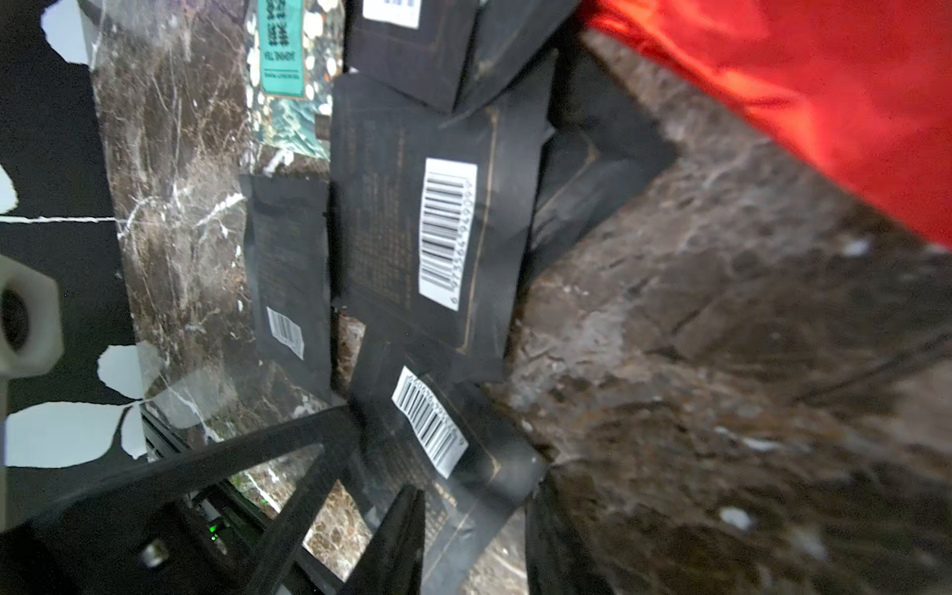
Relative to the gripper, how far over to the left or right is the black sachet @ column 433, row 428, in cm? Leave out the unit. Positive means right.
-1.4

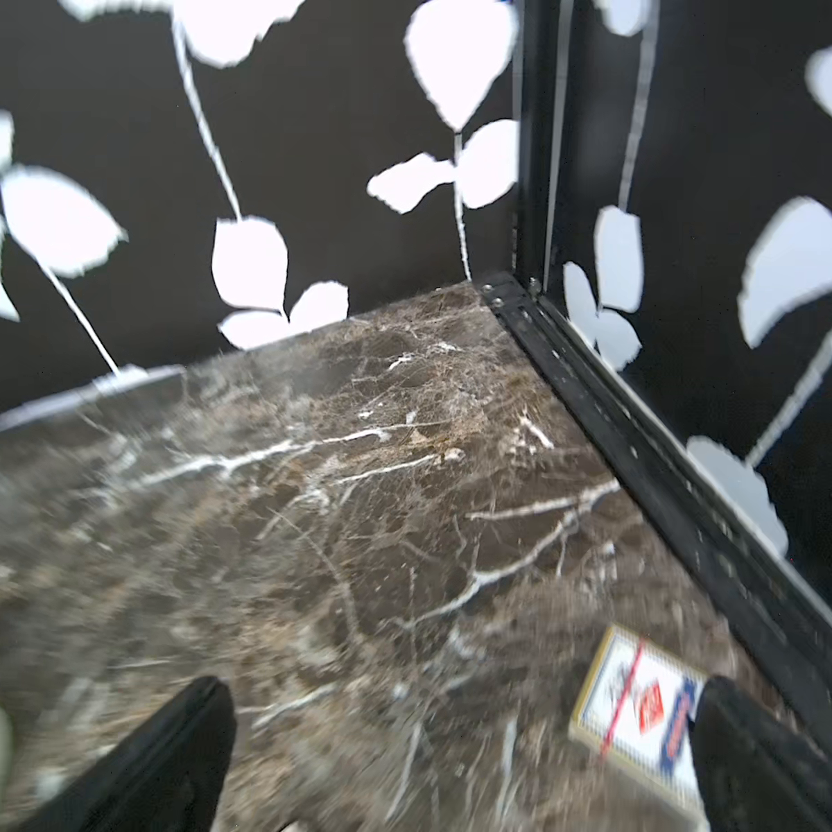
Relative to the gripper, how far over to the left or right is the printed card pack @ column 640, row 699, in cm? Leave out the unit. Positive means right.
9.6

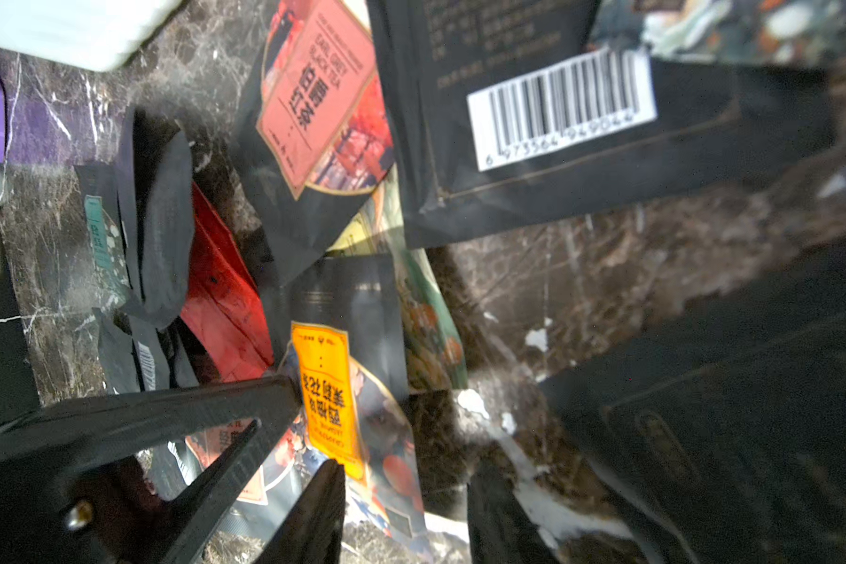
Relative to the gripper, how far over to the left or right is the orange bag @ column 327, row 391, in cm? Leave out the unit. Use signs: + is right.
-2.8

